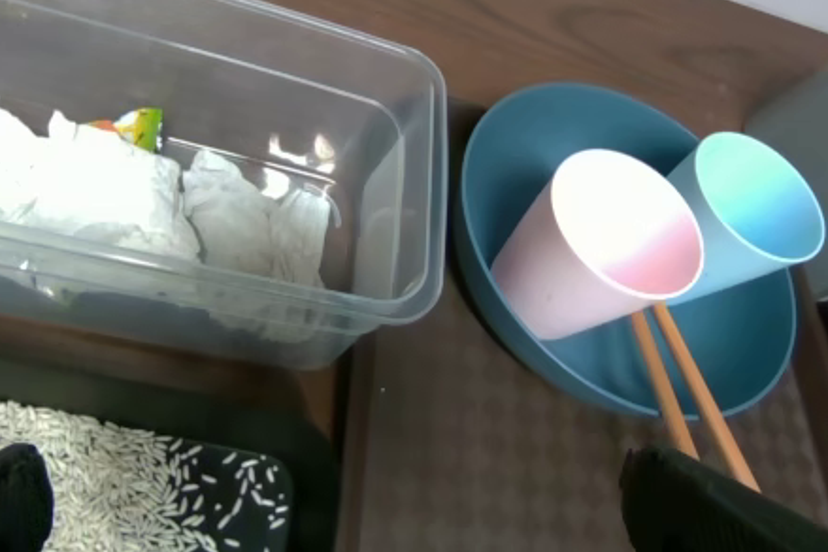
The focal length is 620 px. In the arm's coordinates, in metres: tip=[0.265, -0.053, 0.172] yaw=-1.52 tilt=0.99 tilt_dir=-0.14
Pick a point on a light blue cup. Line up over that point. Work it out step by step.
Light blue cup: at (747, 193)
Where the gripper would land: (204, 549)
Error right in the image ≈ 0.266 m
Error up in the image ≈ 0.180 m
Image right, in the arm's axes = (cos(yaw), sin(yaw)) = (cos(-1.52), sin(-1.52)) = (0.051, -0.999)
Image up, in the arm's axes = (-sin(yaw), cos(yaw)) = (0.999, 0.051)
Move = error right × image right + error up × image up = 0.266 × (0.051, -0.999) + 0.180 × (0.999, 0.051) = (0.193, -0.257) m
Target = tip + move = (0.265, -0.053) + (0.193, -0.257) = (0.458, -0.310) m
Length of the move = √(0.193² + (-0.257)²) = 0.321 m
Lined up already (within 0.02 m)? 0.321 ≥ 0.02, so no
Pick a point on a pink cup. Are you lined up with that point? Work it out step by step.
Pink cup: at (596, 238)
Where the gripper would land: (204, 549)
Error right in the image ≈ 0.177 m
Error up in the image ≈ 0.146 m
Image right, in the arm's axes = (cos(yaw), sin(yaw)) = (cos(-1.52), sin(-1.52)) = (0.051, -0.999)
Image up, in the arm's axes = (-sin(yaw), cos(yaw)) = (0.999, 0.051)
Move = error right × image right + error up × image up = 0.177 × (0.051, -0.999) + 0.146 × (0.999, 0.051) = (0.155, -0.169) m
Target = tip + move = (0.265, -0.053) + (0.155, -0.169) = (0.420, -0.222) m
Length of the move = √(0.155² + (-0.169)²) = 0.229 m
Lined up (within 0.02 m)? 0.229 ≥ 0.02, so no
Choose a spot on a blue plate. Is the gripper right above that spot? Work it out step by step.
Blue plate: at (559, 119)
Where the gripper would land: (204, 549)
Error right in the image ≈ 0.186 m
Error up in the image ≈ 0.244 m
Image right, in the arm's axes = (cos(yaw), sin(yaw)) = (cos(-1.52), sin(-1.52)) = (0.051, -0.999)
Image up, in the arm's axes = (-sin(yaw), cos(yaw)) = (0.999, 0.051)
Move = error right × image right + error up × image up = 0.186 × (0.051, -0.999) + 0.244 × (0.999, 0.051) = (0.253, -0.173) m
Target = tip + move = (0.265, -0.053) + (0.253, -0.173) = (0.518, -0.226) m
Length of the move = √(0.253² + (-0.173)²) = 0.306 m
Lined up (within 0.02 m)? 0.306 ≥ 0.02, so no
